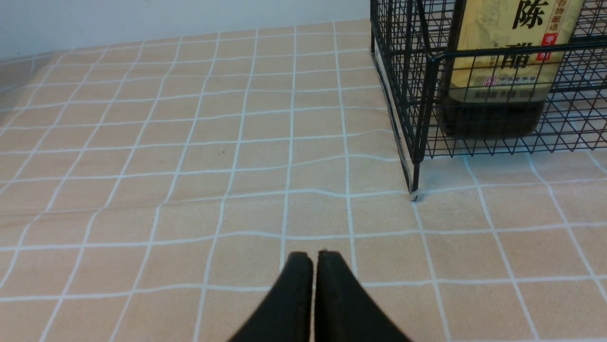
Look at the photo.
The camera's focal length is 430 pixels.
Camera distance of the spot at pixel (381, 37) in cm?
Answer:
About 42.5 cm from the camera.
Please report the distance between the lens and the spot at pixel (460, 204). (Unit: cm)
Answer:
About 31.4 cm from the camera.
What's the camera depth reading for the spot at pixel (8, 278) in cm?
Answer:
Its depth is about 28.6 cm.
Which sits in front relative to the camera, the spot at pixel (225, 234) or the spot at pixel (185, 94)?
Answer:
The spot at pixel (225, 234) is closer to the camera.
